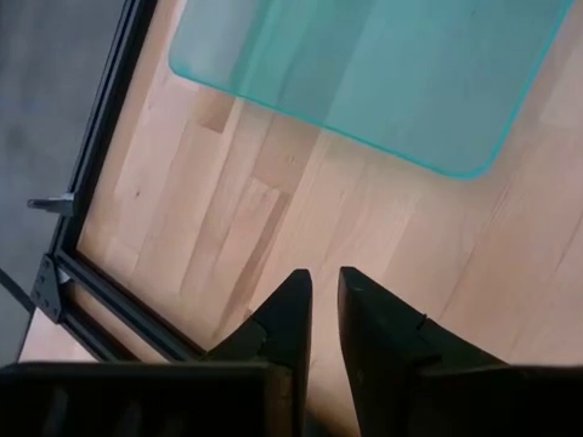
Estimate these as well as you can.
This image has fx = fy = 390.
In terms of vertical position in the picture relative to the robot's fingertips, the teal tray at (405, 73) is further up.
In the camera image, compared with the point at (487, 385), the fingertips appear higher.
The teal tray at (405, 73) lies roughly 238 mm from the fingertips.
